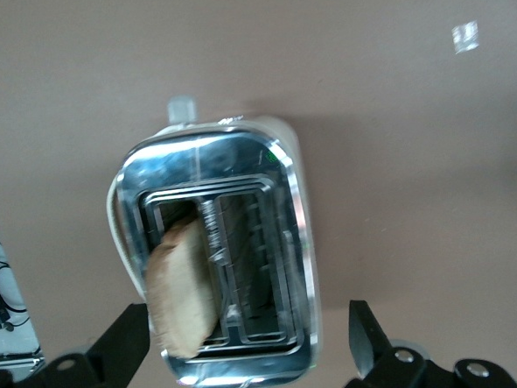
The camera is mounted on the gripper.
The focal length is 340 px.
Centering the tool tip on the tan bread slice located at x=180, y=302 calls for a sideways translation of six centimetres left.
Along where the gripper points, the separation between its tips and the tan bread slice located at x=180, y=302 is ten centimetres.
